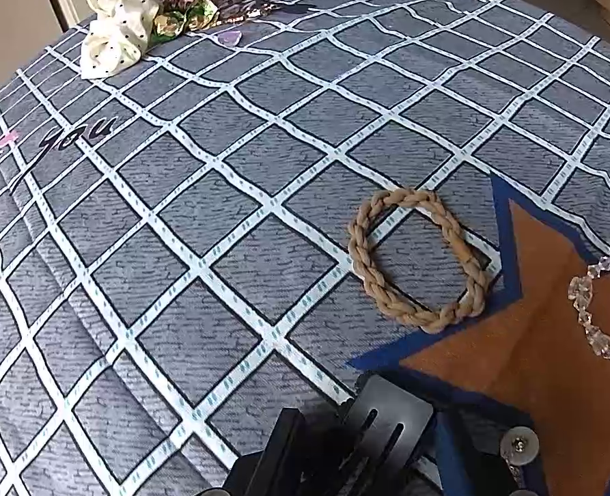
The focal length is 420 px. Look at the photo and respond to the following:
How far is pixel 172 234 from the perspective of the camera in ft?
0.57

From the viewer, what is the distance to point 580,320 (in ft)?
0.41

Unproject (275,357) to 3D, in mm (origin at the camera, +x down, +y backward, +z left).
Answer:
(36, -135, 10)

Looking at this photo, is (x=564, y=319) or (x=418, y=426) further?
(x=564, y=319)

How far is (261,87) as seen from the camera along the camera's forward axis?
227 millimetres

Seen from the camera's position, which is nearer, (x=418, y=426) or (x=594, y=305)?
(x=418, y=426)

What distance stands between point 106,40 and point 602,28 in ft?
6.58

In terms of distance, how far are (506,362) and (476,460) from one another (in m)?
0.05

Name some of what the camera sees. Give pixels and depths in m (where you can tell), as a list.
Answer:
- braided rope bracelet (418, 259)
- black hair clip (360, 460): 0.108 m

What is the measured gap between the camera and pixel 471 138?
0.19 m

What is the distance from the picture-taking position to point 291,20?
10.98 inches

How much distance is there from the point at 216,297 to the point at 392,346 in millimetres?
66

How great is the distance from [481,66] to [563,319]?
0.17 meters

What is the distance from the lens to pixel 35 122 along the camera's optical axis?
26.1cm

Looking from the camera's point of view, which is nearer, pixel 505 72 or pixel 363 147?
pixel 363 147

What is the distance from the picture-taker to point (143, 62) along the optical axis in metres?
0.28

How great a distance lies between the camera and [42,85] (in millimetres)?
300

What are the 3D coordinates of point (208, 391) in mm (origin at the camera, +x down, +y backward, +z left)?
(46, -131, 33)
